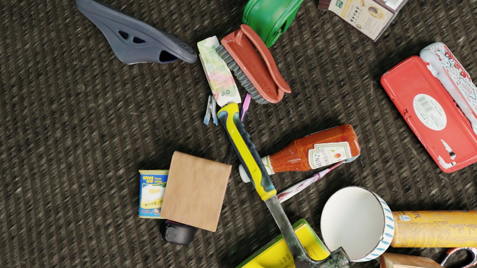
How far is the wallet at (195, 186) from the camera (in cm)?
56.8
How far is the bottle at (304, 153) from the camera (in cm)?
59.1
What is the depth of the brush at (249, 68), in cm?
59.6
